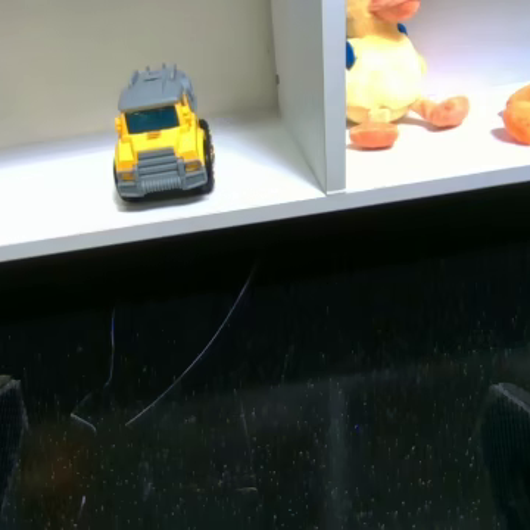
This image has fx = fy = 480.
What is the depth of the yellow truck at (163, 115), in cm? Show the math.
Physical span ≈ 8.3 cm
Edges: (163, 66), (163, 195)
Apparent span = 195 − 66 = 129 px
Depth = focal length × physical span ÷ apparent span = 480 × 8.3 ÷ 129 = 30.9 cm
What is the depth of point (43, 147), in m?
0.449
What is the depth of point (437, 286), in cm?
36.0
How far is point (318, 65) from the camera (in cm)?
27.0
